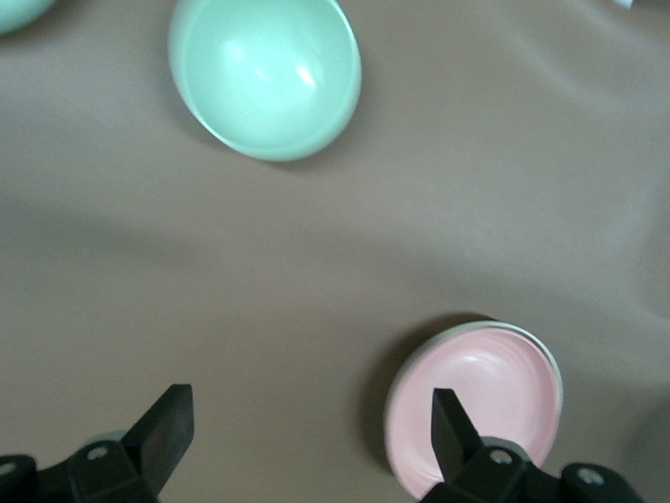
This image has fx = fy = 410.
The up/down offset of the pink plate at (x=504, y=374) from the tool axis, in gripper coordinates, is 8.2 centimetres down.
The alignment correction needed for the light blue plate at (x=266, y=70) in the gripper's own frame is 5.1 centimetres left and 20.2 centimetres up.
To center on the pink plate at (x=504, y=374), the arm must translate right.
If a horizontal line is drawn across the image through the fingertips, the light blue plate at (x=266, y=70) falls above it.
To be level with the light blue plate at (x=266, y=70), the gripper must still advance 19.4 centimetres.
